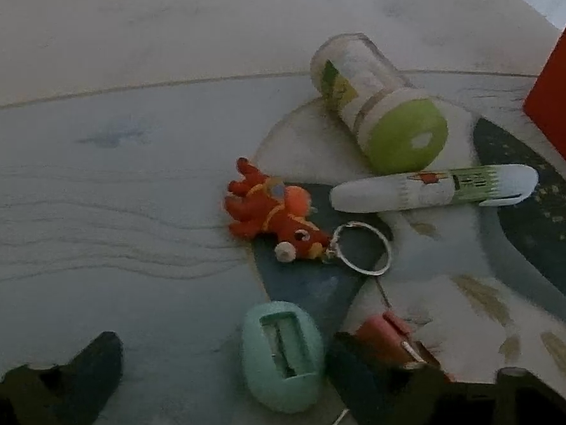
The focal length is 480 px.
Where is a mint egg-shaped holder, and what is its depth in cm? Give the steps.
Position in the image: (282, 357)
Opposite edges: (278, 413), (287, 302)
Size in pixels = sqrt((287 - 278)^2 + (413 - 302)^2) = 111 px
Real size ≈ 3.8 cm
Distance from the camera = focal length * real size / size in pixels = 480 * 3.8 / 111 = 16.4 cm
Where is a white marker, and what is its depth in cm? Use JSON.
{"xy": [434, 189], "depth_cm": 21.7}
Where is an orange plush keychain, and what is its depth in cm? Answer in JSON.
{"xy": [275, 211], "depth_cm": 19.7}
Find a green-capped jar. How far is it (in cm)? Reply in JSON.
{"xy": [377, 103], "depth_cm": 22.0}
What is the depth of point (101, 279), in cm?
18.2
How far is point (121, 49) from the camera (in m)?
0.282
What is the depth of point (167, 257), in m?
0.192
